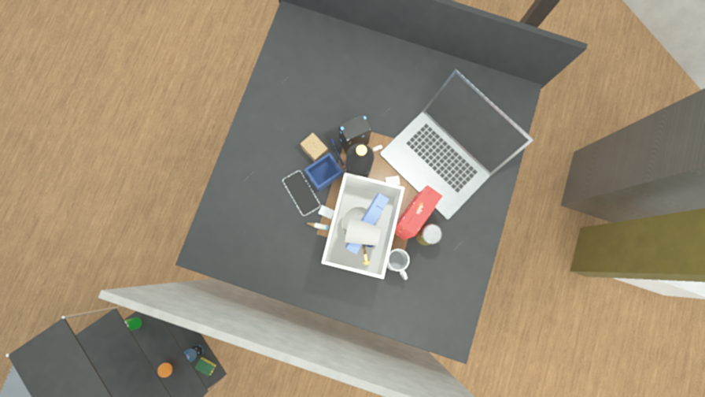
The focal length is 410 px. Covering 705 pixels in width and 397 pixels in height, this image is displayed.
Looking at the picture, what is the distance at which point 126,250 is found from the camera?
7.742 ft

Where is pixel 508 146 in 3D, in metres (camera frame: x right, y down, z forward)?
(0.536, -0.180, 1.415)

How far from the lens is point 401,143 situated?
60.21 inches

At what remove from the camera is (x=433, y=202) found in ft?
4.21

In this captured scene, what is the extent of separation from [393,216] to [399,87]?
52.3 centimetres

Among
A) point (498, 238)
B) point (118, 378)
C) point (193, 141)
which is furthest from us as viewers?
point (193, 141)

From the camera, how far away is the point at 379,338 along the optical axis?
1.87m

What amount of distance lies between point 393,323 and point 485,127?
0.75 m

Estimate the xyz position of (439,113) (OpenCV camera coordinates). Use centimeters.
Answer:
(31.9, -31.3, 151.0)

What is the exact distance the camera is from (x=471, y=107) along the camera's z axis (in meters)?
1.42

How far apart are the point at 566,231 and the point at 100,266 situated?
8.913 ft

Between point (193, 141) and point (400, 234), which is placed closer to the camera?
point (400, 234)

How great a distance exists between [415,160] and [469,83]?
0.32 meters

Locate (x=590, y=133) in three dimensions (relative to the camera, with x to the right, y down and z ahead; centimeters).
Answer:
(147.5, -40.2, 255.4)

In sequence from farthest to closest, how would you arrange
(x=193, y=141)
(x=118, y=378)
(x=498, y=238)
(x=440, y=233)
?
(x=193, y=141) → (x=118, y=378) → (x=498, y=238) → (x=440, y=233)

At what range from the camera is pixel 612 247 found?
2.10 metres

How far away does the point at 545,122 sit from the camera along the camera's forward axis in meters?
2.56

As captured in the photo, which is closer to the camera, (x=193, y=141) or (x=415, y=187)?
(x=415, y=187)

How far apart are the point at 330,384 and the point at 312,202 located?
4.196 feet

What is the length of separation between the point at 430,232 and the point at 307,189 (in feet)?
1.52

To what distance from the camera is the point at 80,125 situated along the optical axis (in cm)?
246.9

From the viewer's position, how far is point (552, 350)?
2339 millimetres

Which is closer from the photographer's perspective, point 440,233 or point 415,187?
point 440,233
